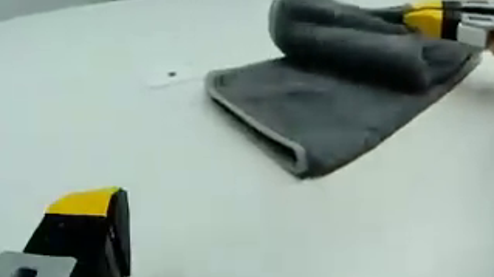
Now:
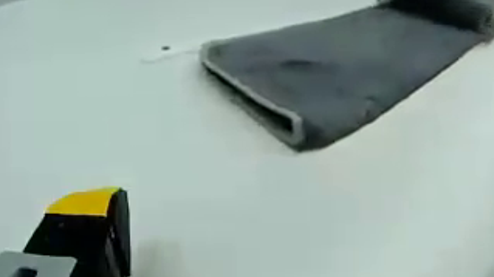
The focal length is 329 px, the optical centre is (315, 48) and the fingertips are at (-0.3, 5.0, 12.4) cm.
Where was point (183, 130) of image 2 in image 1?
[189, 158]
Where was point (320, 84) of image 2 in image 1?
[322, 113]
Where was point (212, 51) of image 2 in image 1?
[217, 81]
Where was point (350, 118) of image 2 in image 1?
[350, 147]
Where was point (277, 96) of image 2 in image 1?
[281, 126]
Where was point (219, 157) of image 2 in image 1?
[224, 184]
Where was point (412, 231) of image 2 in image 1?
[411, 255]
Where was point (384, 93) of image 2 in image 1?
[383, 123]
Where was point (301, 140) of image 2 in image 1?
[304, 169]
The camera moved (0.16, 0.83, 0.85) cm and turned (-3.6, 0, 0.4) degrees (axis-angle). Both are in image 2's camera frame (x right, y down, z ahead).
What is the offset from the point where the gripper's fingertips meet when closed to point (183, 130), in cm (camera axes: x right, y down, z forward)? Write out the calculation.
Same point in image 1: (189, 158)
Lens distortion: too large to triangulate
Depth ~ 20.2 cm
Right of the camera ~ -8.8 cm
Down from the camera ~ 5.5 cm
Offset = (right, down, depth) - fingertips = (-8.8, 5.5, 20.2) - (-0.3, 5.0, 12.4) = (-8.5, 0.5, 7.8) cm
Would closing now pinch that exact spot? no
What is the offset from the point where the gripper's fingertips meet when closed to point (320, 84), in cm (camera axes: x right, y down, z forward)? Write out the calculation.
Same point in image 1: (322, 113)
Lens distortion: small
Corrected for the turn = (322, 113) rotated by (3.6, 0, -0.4) degrees = (322, 92)
Parallax in y = 92 - 84 = 8 px, too small to triangulate
Depth ~ 25.5 cm
Right of the camera = (x - centre x) * depth / focal length = (320 - 315) * 25.5 / 329 = 0.4 cm
Down from the camera = (y - centre y) * depth / focal length = (84 - 48) * 25.5 / 329 = 2.8 cm
Offset = (right, down, depth) - fingertips = (0.4, 2.8, 25.5) - (-0.3, 5.0, 12.4) = (0.7, -2.2, 13.1) cm
Would closing now pinch that exact spot? no
